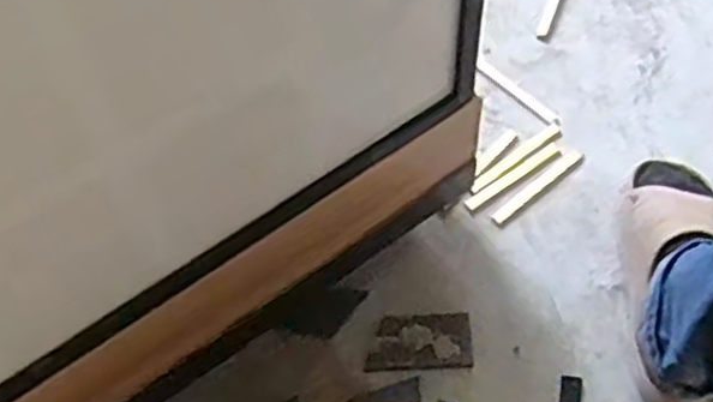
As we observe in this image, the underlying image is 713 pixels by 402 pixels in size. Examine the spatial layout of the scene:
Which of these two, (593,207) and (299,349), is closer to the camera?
(299,349)

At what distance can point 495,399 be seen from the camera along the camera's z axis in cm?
81.9

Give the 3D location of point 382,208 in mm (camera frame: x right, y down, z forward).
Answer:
(27, 7, 834)

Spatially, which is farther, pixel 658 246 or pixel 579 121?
pixel 579 121

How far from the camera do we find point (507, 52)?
3.353 feet

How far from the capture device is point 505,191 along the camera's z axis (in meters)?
0.932

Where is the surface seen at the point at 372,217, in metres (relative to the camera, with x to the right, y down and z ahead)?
(0.017, 0.017, 0.838)

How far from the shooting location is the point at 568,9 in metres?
1.057

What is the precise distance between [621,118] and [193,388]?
0.579 metres

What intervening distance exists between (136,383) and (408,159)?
332mm

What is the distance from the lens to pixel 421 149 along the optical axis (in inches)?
31.46

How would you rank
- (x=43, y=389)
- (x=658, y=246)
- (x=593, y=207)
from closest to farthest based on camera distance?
(x=43, y=389) → (x=658, y=246) → (x=593, y=207)

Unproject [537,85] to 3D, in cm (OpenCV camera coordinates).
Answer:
(22.3, -14.2, 100.3)

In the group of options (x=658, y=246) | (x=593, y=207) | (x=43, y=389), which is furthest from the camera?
(x=593, y=207)

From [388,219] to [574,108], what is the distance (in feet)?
0.989

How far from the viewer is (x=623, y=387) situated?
804mm

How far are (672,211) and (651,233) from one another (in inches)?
1.21

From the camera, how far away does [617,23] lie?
1042 mm

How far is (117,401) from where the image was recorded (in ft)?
2.521

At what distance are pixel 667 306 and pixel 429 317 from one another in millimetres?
260

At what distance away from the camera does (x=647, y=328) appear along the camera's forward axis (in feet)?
2.344

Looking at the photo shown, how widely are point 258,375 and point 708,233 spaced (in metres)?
0.462

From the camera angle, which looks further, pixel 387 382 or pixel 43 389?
pixel 387 382
